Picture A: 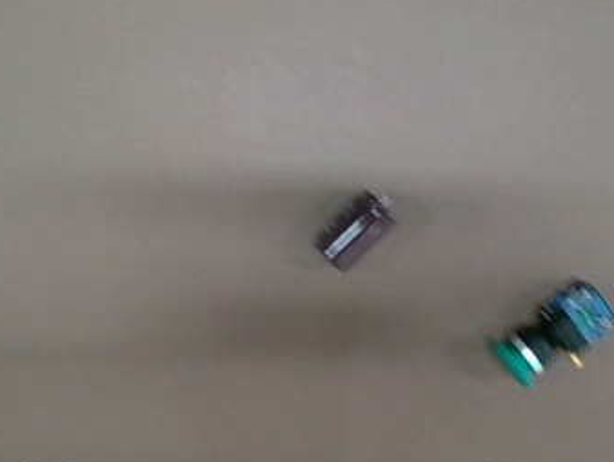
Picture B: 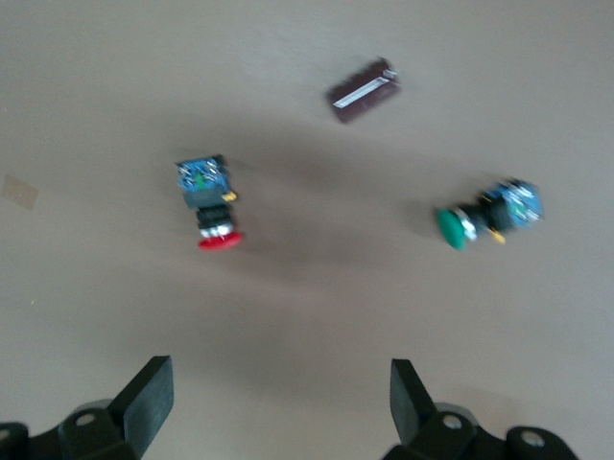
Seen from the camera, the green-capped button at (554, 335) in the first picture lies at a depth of 46.9 cm.
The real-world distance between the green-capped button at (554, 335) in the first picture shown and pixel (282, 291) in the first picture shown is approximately 18.8 cm.
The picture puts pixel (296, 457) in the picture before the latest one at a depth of 51.0 cm.
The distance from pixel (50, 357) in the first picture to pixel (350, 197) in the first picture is 24.2 cm.
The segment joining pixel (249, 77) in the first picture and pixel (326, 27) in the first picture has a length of 6.1 cm.
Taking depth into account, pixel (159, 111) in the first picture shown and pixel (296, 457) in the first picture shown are 26.4 cm apart.
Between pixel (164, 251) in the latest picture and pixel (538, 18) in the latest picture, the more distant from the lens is pixel (164, 251) in the latest picture.
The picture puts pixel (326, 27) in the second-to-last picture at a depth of 46.8 cm.
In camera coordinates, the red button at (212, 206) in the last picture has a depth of 31.9 cm.
